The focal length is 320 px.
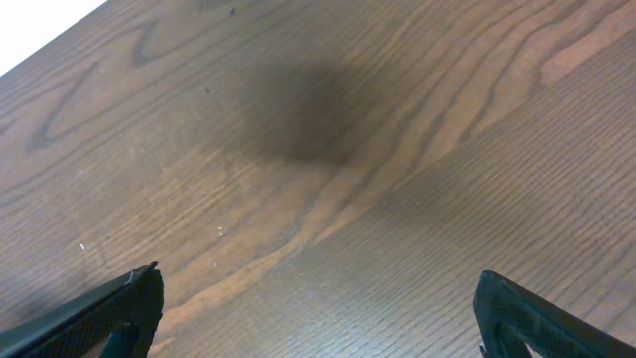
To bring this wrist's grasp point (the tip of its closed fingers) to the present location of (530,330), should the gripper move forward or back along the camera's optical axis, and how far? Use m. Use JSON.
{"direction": "back", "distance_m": 0.024}

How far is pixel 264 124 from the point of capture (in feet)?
0.95

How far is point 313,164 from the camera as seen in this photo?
0.899 ft

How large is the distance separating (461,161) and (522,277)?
9.4cm

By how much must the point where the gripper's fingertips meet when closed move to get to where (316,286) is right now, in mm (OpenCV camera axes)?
(1, 51, 158)

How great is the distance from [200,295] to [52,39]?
33.1 centimetres

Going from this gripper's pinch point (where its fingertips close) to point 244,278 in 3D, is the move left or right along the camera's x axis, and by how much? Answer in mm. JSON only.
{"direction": "left", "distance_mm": 57}

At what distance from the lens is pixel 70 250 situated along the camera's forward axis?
29.6 cm

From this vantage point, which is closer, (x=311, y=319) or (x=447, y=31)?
(x=311, y=319)

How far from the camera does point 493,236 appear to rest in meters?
0.24

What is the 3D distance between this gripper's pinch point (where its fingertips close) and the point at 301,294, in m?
0.17

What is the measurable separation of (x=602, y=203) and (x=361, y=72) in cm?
20.8

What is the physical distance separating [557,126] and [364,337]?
219mm

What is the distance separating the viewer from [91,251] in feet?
0.96

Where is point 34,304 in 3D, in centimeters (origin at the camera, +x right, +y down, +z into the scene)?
(-25.5, 11.5, 29.0)

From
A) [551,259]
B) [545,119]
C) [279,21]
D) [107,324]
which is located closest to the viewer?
[107,324]

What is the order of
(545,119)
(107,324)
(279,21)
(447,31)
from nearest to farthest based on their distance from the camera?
(107,324) < (545,119) < (447,31) < (279,21)

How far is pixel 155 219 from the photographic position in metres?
0.29

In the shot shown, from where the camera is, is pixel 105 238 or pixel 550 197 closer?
pixel 550 197

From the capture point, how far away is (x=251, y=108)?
11.61 inches

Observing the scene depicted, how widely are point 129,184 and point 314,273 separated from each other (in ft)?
0.63

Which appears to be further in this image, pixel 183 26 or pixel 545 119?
pixel 183 26

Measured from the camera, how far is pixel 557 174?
0.24 meters

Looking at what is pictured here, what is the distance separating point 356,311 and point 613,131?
236 millimetres

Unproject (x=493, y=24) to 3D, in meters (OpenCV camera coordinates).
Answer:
(0.153, -0.131, 0.274)

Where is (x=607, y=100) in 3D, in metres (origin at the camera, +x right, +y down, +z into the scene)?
(0.224, -0.059, 0.245)

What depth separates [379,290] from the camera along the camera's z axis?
244mm
